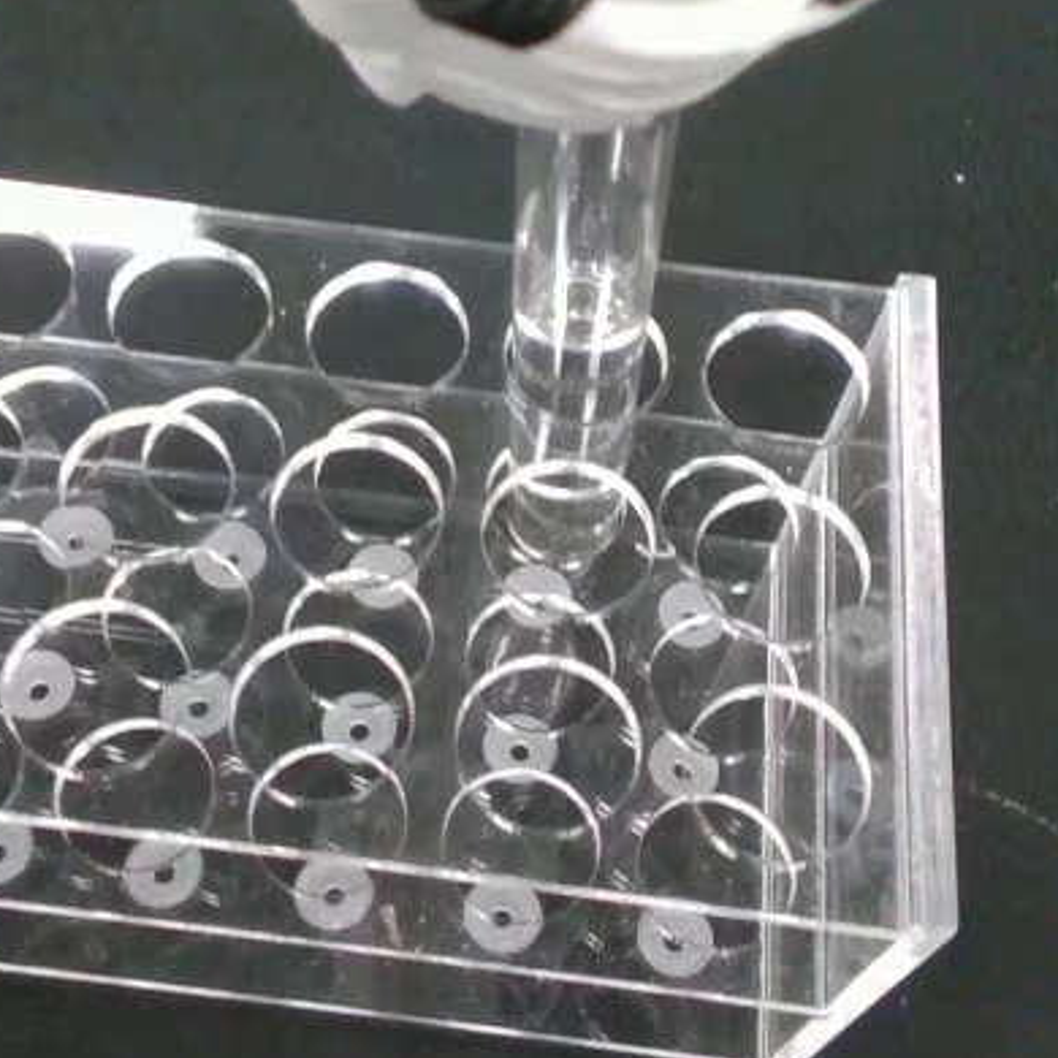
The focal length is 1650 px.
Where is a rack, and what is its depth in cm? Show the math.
Position in the image: (250, 628)
Edge pixels: (212, 995), (297, 224)
Apparent size = √((297 - 212)² + (995 - 224)²) = 776 px
True size ≈ 10.5 cm
Distance = focal length · true size / apparent size = 1650 · 10.5 / 776 = 22.3 cm
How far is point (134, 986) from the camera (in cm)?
22.5
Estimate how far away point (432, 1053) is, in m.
0.223
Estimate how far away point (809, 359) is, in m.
0.283
